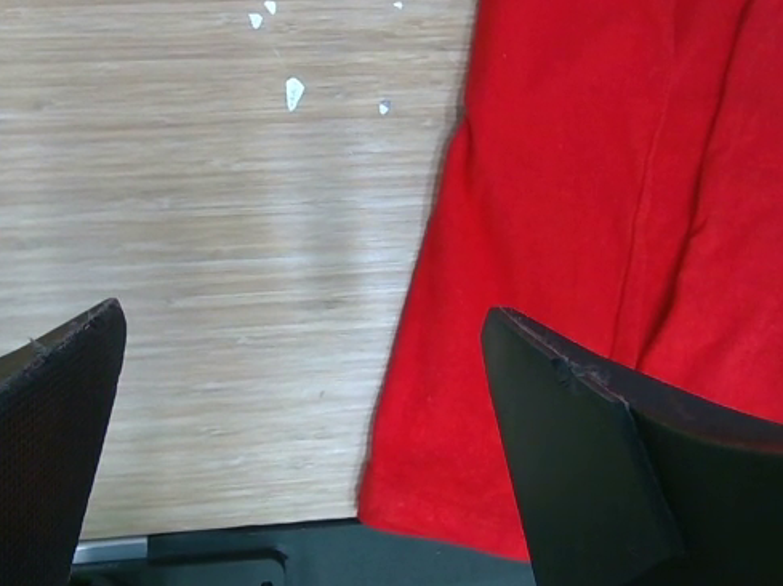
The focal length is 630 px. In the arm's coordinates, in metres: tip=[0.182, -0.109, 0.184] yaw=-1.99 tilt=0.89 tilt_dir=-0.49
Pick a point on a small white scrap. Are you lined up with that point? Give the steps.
Small white scrap: at (295, 88)
Where the gripper would land if lowered vertically: (283, 283)
Gap right in the image ≈ 0.005 m
Gap up in the image ≈ 0.099 m
Image right, in the arm's axes = (cos(yaw), sin(yaw)) = (cos(-1.99), sin(-1.99)) = (-0.407, -0.913)
Image up, in the arm's axes = (-sin(yaw), cos(yaw)) = (0.913, -0.407)
Move = gap right × image right + gap up × image up = 0.005 × (-0.407, -0.913) + 0.099 × (0.913, -0.407) = (0.088, -0.045) m
Target = tip + move = (0.182, -0.109) + (0.088, -0.045) = (0.270, -0.154) m
Distance to move = √(0.088² + (-0.045)²) = 0.099 m
Lined up (within 0.02 m)? 0.099 ≥ 0.02, so no
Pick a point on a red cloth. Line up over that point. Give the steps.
Red cloth: at (636, 191)
Where the gripper would land if lowered vertically: (283, 283)
Gap right in the image ≈ 0.186 m
Gap up in the image ≈ 0.047 m
Image right, in the arm's axes = (cos(yaw), sin(yaw)) = (cos(-1.99), sin(-1.99)) = (-0.407, -0.913)
Image up, in the arm's axes = (-sin(yaw), cos(yaw)) = (0.913, -0.407)
Move = gap right × image right + gap up × image up = 0.186 × (-0.407, -0.913) + 0.047 × (0.913, -0.407) = (-0.033, -0.189) m
Target = tip + move = (0.182, -0.109) + (-0.033, -0.189) = (0.149, -0.298) m
Distance to move = √((-0.033)² + (-0.189)²) = 0.192 m
Lined up already (within 0.02 m)? 0.192 ≥ 0.02, so no
